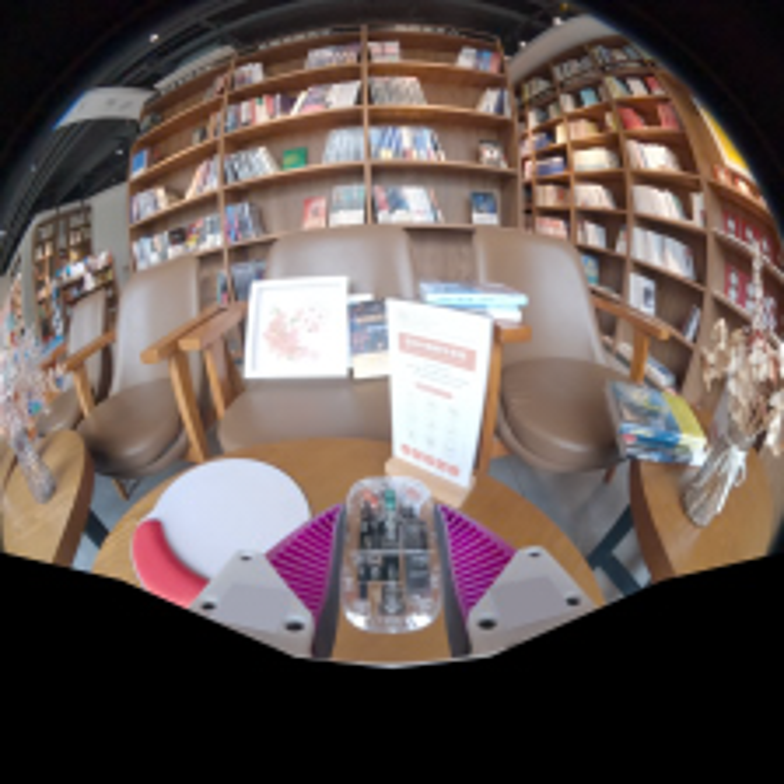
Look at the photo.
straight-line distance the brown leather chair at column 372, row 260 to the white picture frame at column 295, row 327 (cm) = 30.2
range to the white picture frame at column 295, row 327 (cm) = 83.5
